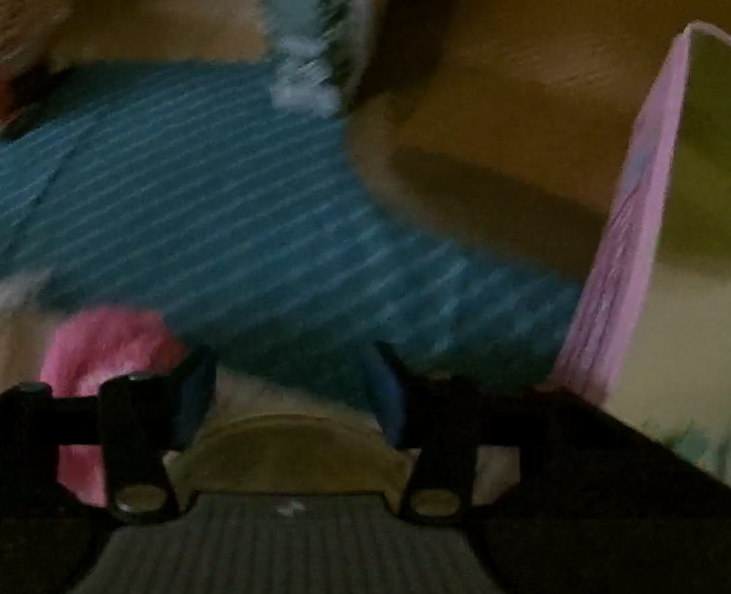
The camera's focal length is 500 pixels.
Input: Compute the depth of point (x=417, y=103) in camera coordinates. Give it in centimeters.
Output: The depth is 24.4 centimeters.
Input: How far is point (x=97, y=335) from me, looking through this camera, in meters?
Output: The camera is 0.169 meters from point (x=97, y=335).
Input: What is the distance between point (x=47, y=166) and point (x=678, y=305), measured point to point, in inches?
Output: roughly 13.1 inches
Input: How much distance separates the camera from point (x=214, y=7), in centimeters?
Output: Around 26.3 centimeters.
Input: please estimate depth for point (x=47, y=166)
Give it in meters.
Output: Its depth is about 0.234 meters.
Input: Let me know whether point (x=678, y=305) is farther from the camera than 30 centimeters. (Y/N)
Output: N
